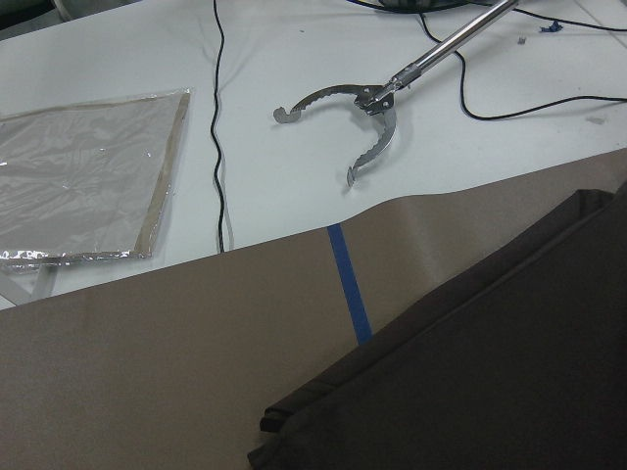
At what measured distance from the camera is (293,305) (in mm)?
311

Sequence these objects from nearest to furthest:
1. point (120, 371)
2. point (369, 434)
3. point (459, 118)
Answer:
point (369, 434), point (120, 371), point (459, 118)

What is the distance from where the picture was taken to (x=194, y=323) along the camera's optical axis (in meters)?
0.316

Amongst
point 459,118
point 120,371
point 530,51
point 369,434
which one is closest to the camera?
point 369,434

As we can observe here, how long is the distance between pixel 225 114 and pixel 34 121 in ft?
0.953

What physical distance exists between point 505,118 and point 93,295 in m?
0.455

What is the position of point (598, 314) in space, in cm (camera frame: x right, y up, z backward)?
(16.9, -4.6, -27.0)

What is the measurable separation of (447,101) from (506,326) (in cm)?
35.2

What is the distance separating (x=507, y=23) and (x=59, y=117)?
640 mm

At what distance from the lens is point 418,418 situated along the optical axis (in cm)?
25.5

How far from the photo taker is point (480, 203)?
33.0 cm

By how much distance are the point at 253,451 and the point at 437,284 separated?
153 millimetres

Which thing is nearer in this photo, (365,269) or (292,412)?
(292,412)

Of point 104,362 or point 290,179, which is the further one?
point 290,179

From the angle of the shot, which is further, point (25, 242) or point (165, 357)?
point (25, 242)

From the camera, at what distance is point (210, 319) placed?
316 millimetres

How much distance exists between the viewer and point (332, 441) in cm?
25.5

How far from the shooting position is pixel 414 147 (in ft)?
1.688

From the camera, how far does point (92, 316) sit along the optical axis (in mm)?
334

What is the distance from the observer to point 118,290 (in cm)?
34.4

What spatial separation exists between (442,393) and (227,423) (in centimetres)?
12.8

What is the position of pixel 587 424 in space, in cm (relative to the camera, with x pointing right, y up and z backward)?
(14.4, -9.9, -23.9)

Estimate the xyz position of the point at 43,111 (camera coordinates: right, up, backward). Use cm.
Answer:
(-40.0, 18.7, -67.1)
